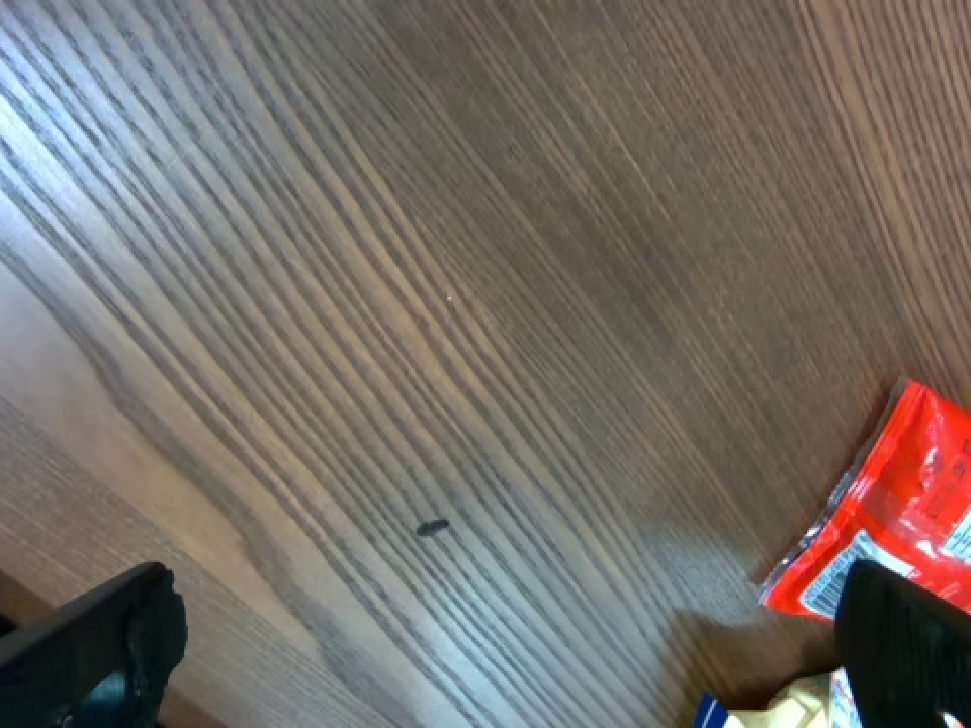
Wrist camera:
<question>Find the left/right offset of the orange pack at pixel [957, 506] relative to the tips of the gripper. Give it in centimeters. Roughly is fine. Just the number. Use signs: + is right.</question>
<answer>16</answer>
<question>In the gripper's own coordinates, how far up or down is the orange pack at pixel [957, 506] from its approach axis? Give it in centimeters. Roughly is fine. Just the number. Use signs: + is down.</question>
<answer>8</answer>
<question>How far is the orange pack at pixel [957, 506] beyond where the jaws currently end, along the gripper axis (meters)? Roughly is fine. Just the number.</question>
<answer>0.12</answer>
